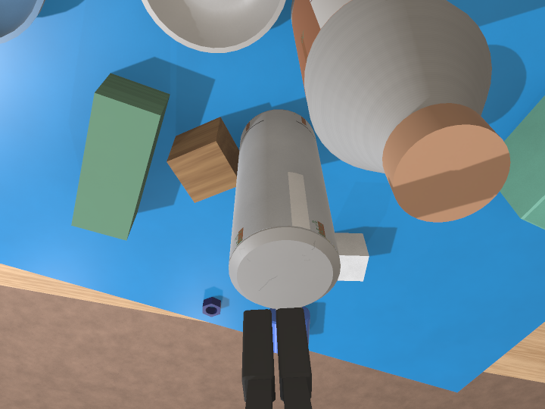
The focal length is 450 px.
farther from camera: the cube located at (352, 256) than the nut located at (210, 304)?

No.

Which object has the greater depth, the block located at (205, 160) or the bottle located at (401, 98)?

The block.

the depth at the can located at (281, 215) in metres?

0.203 metres.

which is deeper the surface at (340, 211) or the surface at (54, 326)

The surface at (54, 326).

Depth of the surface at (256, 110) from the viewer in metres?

0.303 metres.

